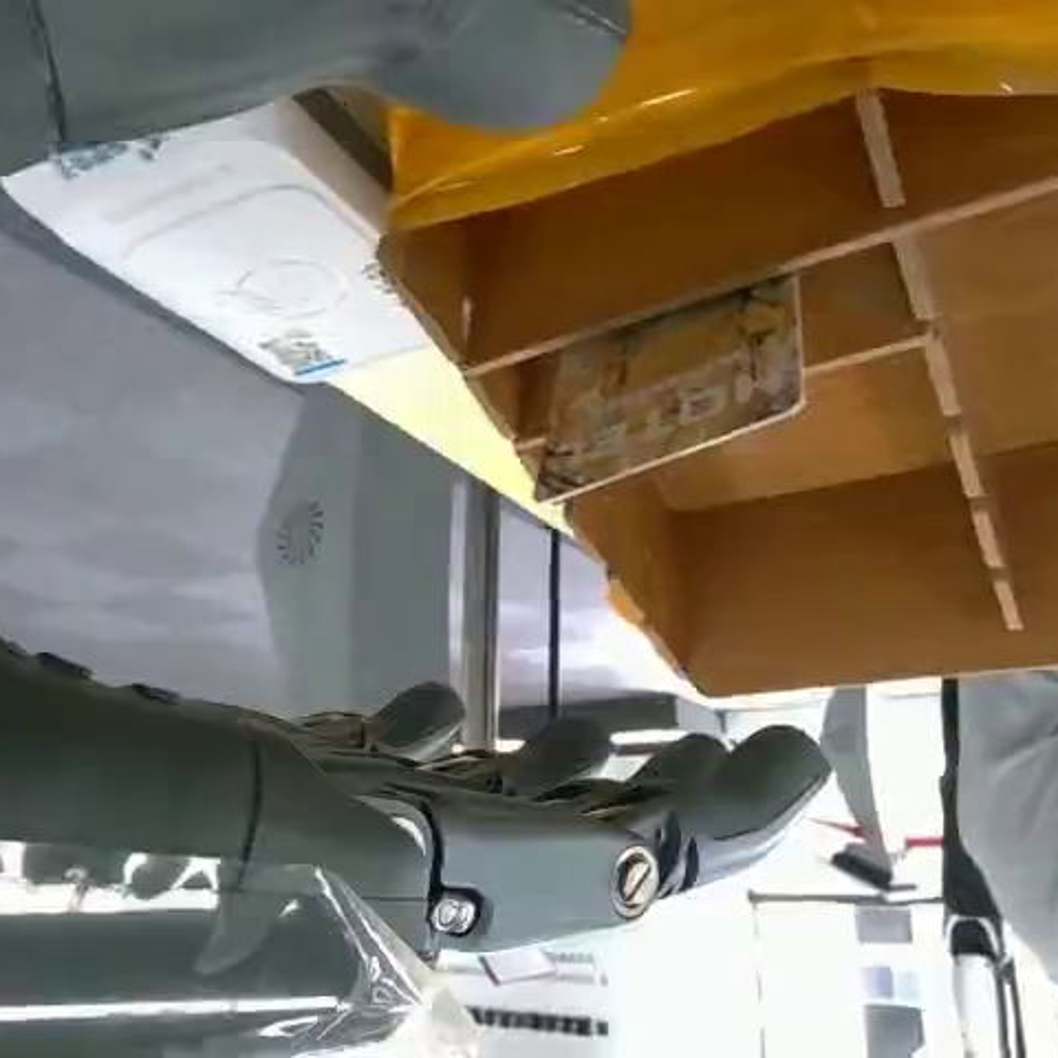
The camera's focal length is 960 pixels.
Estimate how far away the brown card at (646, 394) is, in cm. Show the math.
Real size ≈ 5.5 cm
Edges: (537, 431), (801, 343)
Size in the image = √((801 - 537)² + (431 - 343)²) = 278 px
Depth = focal length · real size / size in the image = 960 · 5.5 / 278 = 19.0 cm
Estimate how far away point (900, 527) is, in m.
0.27
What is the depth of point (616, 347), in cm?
19.7
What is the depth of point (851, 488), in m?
0.28
